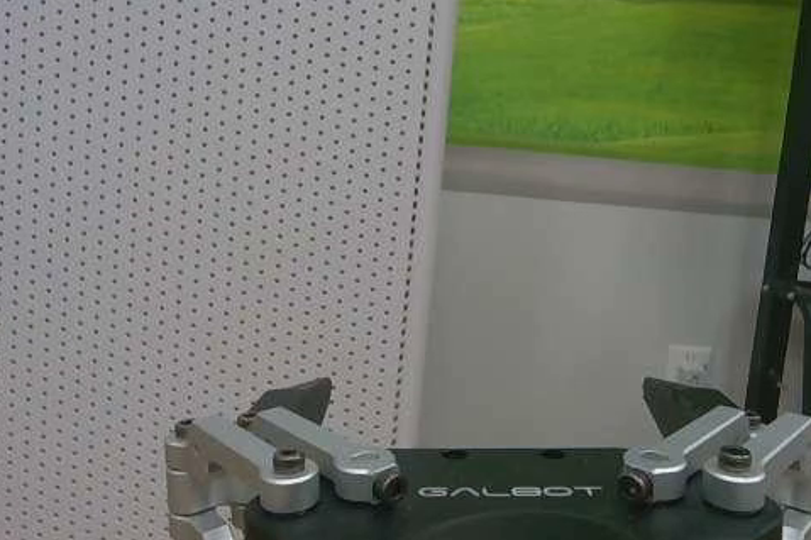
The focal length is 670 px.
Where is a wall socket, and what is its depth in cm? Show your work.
Location: (691, 364)
Edge pixels: (668, 361), (713, 368)
Apparent span = √((713 - 668)² + (368 - 361)²) = 46 px
Real span ≈ 9.1 cm
Depth = focal length · real span / apparent span = 670 · 9.1 / 46 = 132.5 cm
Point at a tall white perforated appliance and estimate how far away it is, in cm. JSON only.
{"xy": [183, 26], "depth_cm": 68.7}
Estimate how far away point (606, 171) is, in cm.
125.0
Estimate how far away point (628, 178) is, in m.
1.25
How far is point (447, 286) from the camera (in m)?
1.26
